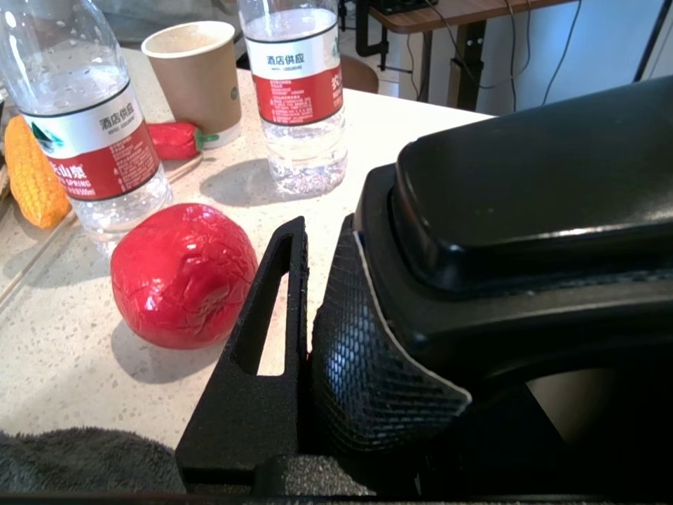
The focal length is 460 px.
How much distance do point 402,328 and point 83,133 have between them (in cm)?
24.8

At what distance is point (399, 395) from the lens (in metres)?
0.065

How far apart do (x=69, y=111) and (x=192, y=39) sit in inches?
7.74

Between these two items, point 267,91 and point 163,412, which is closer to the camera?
point 163,412

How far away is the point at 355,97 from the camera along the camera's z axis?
492 millimetres

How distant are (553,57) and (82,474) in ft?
5.540

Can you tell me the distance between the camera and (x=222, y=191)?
1.239ft

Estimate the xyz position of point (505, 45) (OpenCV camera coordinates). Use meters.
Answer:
(0.553, -0.682, 1.533)

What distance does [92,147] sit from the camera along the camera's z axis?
0.250 metres

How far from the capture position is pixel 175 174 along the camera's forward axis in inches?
15.51

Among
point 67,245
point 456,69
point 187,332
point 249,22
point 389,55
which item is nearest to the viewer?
point 187,332

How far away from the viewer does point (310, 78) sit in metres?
0.301

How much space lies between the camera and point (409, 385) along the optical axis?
64 mm

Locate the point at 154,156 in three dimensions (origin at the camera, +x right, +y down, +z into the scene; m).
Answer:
(-0.120, -0.063, 0.292)

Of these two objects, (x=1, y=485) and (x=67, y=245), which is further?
(x=67, y=245)

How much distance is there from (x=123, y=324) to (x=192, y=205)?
9.4 centimetres

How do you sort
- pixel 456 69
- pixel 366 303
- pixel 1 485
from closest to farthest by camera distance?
pixel 366 303, pixel 1 485, pixel 456 69

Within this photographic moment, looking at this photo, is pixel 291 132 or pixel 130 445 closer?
pixel 130 445

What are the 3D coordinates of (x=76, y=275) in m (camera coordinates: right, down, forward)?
(-0.187, 0.016, 0.313)

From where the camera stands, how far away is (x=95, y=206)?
0.276 metres

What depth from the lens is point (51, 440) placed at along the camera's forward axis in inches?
7.65

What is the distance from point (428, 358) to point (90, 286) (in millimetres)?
305

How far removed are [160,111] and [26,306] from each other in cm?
27.6
